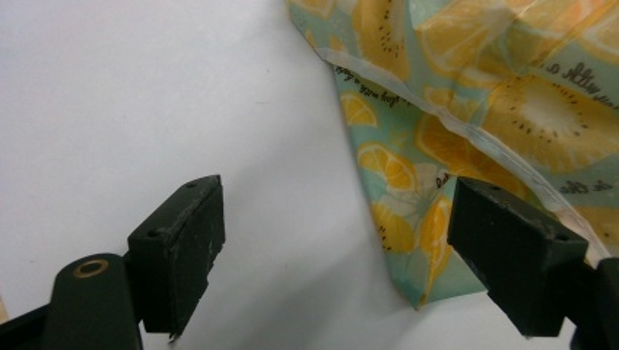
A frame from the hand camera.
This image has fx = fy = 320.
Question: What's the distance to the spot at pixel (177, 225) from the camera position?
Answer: 7.0 cm

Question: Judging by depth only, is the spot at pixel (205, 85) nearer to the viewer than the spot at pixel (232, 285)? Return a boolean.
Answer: False

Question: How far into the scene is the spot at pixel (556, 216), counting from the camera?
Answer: 10.7 cm

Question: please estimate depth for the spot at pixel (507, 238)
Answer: 7.5 cm

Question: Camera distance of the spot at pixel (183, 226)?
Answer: 7.2 cm

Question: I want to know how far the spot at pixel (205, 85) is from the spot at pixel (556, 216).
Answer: 17.3 cm

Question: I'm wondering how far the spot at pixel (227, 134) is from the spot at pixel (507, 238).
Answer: 13.4 cm

